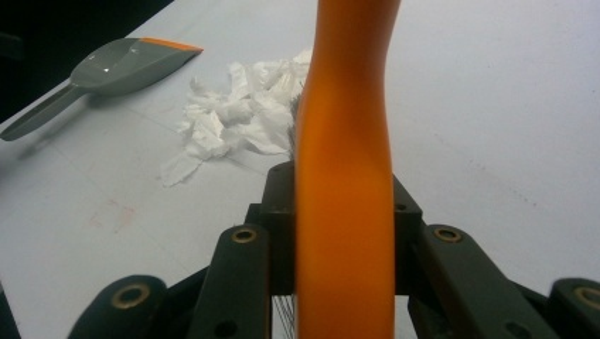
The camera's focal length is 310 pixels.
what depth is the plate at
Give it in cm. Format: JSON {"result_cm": null}
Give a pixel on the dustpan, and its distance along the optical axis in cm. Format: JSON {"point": [132, 60], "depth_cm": 47.6}
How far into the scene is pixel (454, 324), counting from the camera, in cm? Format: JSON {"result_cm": 5.3}
